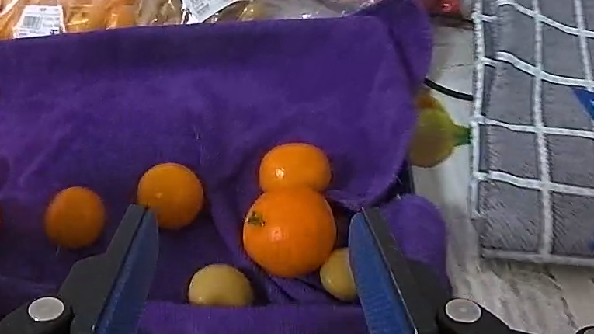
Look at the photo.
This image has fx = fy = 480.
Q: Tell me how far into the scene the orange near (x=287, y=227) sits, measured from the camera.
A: about 19.8 cm
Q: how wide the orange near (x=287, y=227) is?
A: about 4.1 cm
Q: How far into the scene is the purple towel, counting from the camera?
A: about 33.0 cm
